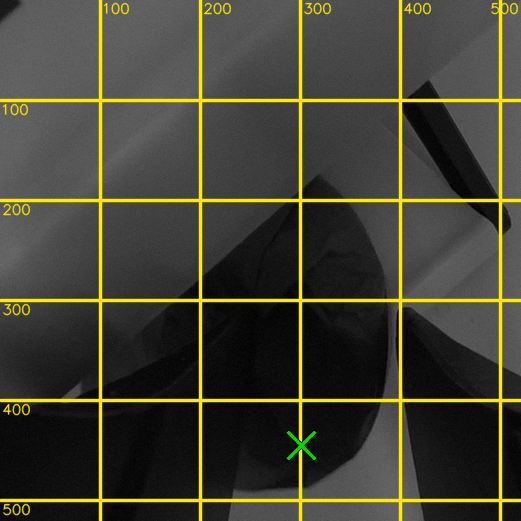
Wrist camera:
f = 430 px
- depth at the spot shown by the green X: 128 mm.
